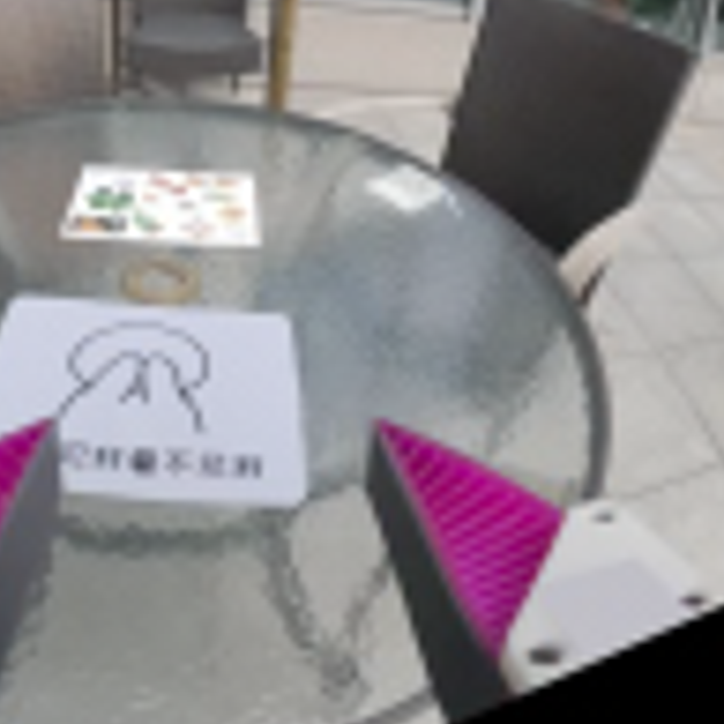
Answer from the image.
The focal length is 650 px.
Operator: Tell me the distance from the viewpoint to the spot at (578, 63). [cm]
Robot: 123.6 centimetres
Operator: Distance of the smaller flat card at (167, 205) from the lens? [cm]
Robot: 71.2 centimetres
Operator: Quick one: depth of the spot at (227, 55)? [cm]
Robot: 205.2 centimetres
